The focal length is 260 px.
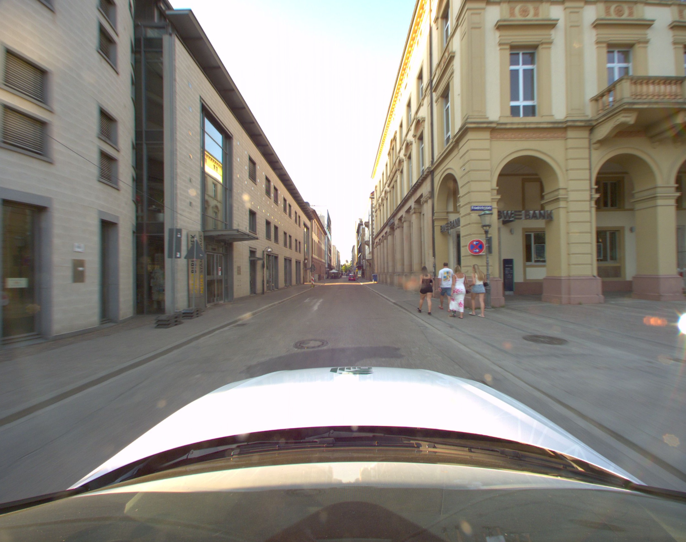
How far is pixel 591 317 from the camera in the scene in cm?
708

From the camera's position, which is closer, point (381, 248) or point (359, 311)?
point (359, 311)

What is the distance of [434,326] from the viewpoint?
6862 mm

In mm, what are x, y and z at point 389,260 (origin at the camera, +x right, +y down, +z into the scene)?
(4657, -989, 28933)

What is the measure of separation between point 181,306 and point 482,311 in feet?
36.2

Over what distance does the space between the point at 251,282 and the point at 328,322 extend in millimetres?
12264

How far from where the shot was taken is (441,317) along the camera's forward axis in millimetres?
8058

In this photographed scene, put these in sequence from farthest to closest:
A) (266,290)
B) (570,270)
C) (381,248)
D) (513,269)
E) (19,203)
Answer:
(381,248) > (266,290) > (513,269) > (570,270) > (19,203)

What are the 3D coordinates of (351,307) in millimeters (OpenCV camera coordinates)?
(174, 1624, 10968)

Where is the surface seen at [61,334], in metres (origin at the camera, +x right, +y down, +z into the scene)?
(-6.93, 1.55, 6.21)

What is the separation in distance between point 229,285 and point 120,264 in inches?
266

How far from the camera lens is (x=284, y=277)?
26.7 metres

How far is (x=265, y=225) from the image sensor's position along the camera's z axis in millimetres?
20879

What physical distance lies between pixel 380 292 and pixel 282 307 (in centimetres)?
875

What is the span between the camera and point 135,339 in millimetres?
6110

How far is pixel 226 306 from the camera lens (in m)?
12.3

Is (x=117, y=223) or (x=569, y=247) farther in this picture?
(x=569, y=247)

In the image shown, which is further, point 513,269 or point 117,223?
point 513,269

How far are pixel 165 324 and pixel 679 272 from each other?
21.4 m

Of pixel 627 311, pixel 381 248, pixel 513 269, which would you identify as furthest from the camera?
pixel 381 248

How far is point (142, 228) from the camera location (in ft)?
33.0

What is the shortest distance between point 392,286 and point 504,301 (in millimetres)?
15359

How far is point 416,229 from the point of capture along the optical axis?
58.7 ft
